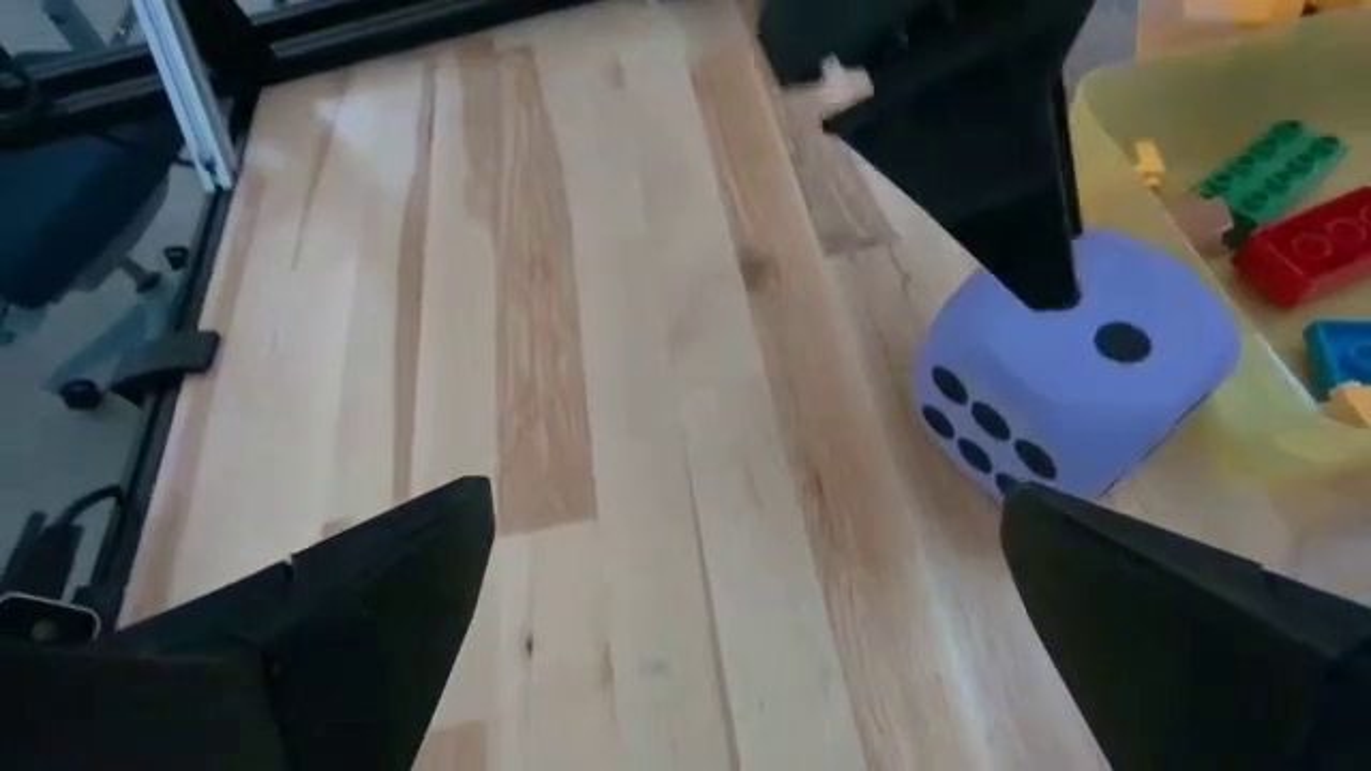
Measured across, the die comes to 4 inches.
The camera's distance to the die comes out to 9 inches.
